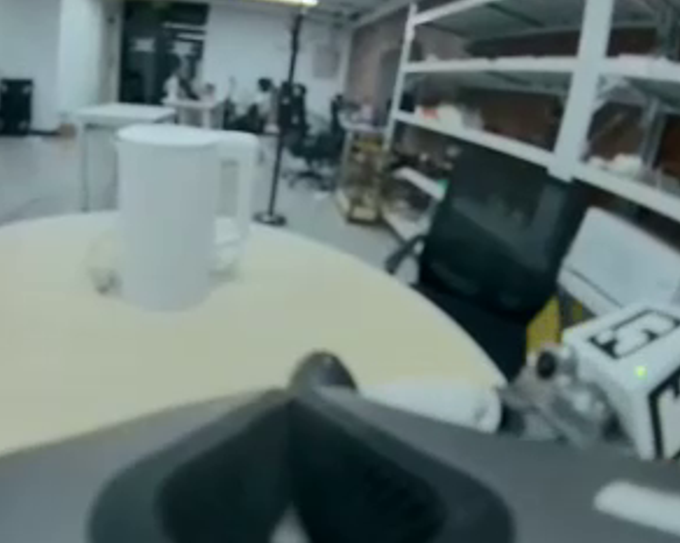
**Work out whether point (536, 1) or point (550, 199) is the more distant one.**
Point (536, 1).

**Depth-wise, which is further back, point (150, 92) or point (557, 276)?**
Point (150, 92).

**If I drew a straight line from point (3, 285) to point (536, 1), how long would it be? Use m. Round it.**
~2.5 m.

